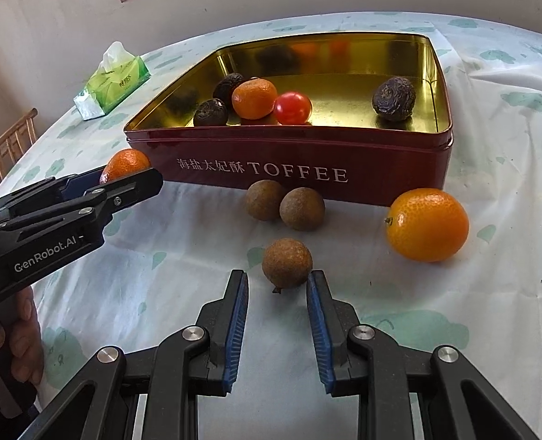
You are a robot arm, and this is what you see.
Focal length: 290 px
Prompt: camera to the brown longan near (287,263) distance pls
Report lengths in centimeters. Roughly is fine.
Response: The depth is 12cm.

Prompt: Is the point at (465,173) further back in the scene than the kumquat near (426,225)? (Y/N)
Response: Y

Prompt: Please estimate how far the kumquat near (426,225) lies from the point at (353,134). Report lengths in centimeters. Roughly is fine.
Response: My estimate is 5cm.

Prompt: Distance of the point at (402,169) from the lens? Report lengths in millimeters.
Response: Estimated at 130mm.

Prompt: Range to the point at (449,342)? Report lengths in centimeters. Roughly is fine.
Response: 10cm, roughly.

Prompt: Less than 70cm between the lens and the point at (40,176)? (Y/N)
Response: Y

